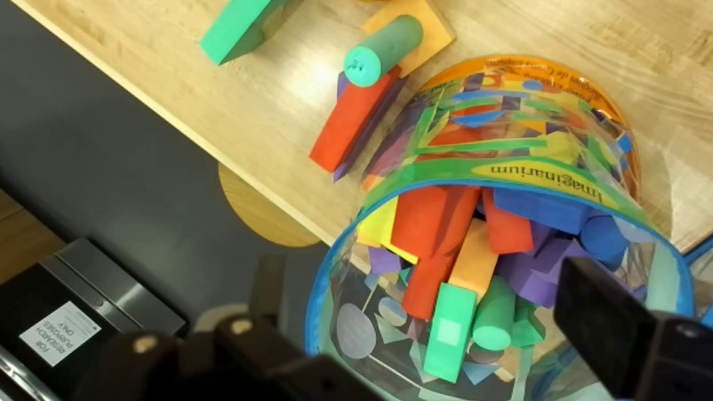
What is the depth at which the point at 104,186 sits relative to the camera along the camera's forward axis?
2529 millimetres

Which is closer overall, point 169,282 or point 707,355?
point 707,355

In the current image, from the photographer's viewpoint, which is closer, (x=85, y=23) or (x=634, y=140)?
(x=634, y=140)

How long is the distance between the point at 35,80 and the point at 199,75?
6.597 ft

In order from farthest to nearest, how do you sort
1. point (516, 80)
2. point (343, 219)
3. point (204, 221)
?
point (204, 221) → point (343, 219) → point (516, 80)

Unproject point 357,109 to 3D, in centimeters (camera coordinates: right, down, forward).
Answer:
(0.0, -10.1, 60.7)

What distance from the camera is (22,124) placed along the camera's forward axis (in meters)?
2.531

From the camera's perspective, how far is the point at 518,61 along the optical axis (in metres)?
0.576

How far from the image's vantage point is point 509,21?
581mm

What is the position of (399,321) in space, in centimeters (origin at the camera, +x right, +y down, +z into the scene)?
(4.9, 13.8, 61.7)

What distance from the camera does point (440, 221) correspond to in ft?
1.376

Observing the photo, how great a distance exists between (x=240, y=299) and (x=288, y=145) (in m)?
1.916

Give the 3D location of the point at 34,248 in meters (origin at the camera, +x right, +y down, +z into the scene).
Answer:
(-1.559, 0.233, 2.540)

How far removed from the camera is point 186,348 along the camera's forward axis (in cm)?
11.3

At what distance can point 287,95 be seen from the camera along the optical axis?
736 mm

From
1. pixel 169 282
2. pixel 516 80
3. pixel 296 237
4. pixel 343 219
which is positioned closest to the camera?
pixel 516 80

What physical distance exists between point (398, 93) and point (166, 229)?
82.34 inches

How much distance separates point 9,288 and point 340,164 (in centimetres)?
231.4

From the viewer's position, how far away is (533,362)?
0.598 meters

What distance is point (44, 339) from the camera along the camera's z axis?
7.456ft

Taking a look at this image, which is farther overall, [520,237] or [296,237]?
[296,237]

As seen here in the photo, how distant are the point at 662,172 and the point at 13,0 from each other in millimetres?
976

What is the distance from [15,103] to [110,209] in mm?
647
